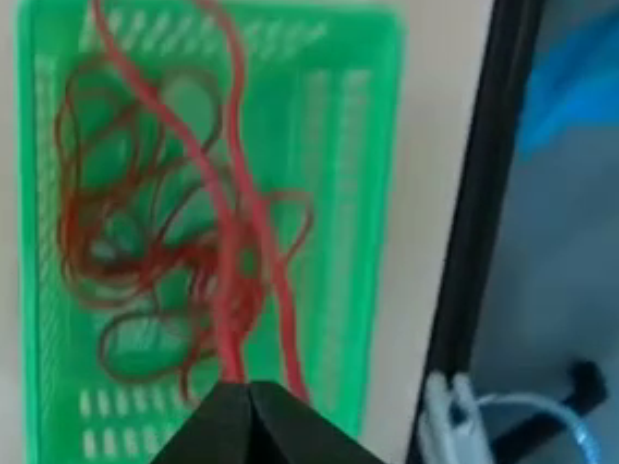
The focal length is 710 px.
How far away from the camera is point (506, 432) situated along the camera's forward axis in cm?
130.2

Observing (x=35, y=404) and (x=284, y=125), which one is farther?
(x=284, y=125)

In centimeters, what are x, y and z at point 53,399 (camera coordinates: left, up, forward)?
(9.0, -5.9, 23.3)

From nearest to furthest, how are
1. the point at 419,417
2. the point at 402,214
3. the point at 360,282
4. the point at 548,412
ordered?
the point at 360,282 < the point at 402,214 < the point at 419,417 < the point at 548,412

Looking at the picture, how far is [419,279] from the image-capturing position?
30.6 cm

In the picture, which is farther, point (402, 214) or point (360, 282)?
point (402, 214)

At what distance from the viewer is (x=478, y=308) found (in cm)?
32.0

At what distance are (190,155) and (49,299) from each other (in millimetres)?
72

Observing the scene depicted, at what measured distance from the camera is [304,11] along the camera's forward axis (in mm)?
211

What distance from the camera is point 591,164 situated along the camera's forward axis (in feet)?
4.279

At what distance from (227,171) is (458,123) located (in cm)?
9.7

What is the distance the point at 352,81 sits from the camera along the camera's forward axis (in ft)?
0.782

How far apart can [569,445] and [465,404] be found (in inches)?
45.61

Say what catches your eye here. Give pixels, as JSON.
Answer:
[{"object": "strands", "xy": [238, 332]}]

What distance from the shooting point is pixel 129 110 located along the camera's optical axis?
248 mm

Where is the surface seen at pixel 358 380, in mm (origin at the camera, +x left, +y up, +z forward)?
(-16, -50, 241)

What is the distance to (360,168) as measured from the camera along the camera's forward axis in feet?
0.773

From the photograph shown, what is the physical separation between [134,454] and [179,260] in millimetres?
73
